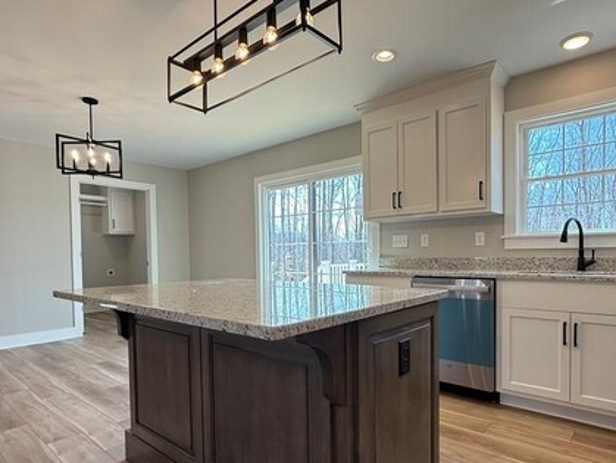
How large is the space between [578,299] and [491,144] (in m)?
1.28

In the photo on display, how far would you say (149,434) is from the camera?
6.21 feet

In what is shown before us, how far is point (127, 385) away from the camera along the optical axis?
10.5 ft

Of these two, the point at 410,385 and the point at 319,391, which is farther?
the point at 410,385

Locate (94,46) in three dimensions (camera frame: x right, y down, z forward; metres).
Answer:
(-1.38, -1.19, 2.78)

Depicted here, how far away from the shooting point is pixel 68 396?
302 centimetres

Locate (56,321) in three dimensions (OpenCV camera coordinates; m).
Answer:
(-3.13, 1.16, 5.06)

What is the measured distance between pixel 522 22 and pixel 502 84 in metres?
0.71

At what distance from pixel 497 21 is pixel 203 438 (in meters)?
2.75

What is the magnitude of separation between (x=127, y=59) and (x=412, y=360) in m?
2.82

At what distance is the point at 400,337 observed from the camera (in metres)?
1.31

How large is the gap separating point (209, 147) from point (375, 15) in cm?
332

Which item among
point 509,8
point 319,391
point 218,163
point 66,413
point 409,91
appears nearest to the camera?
point 319,391

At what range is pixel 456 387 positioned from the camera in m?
2.76

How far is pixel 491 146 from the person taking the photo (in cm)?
286

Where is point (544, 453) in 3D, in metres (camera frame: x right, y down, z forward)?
(1.27, 1.19, 1.86)

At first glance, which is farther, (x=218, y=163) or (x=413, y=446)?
(x=218, y=163)

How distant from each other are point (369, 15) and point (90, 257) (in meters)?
7.06

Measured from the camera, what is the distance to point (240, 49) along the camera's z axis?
171 cm

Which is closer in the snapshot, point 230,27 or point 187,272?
point 230,27

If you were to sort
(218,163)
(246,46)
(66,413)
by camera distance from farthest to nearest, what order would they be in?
(218,163) > (66,413) > (246,46)

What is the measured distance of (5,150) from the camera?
488cm

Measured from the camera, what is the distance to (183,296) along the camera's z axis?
165 cm
